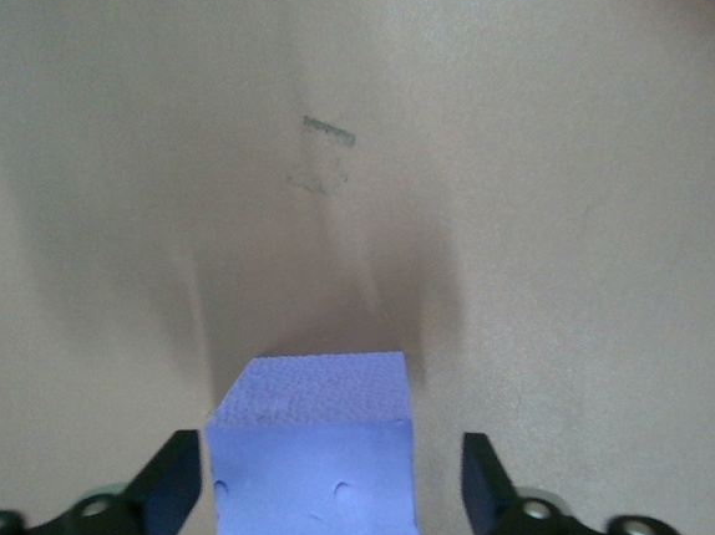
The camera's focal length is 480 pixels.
Work out whether the spot at pixel (107, 176) or the purple block near (313, 473) is the more distant one. The spot at pixel (107, 176).
Which is nearest the camera out of the spot at pixel (492, 29) and the spot at pixel (429, 497)? The spot at pixel (492, 29).
Camera distance of the spot at pixel (506, 365) in mm? ~184mm.
camera to the spot at pixel (449, 306) distance pls
Give it in mm. ~182mm.
The spot at pixel (634, 285) is how far from the camera in mm? ~178mm.
How long would a straight line from the spot at pixel (107, 176) to the purple block near (313, 473) be in mm? ~132mm.
Tell me how far into the scene the spot at pixel (275, 293) sits, measured from the camera. Give it in mm. ~185mm.
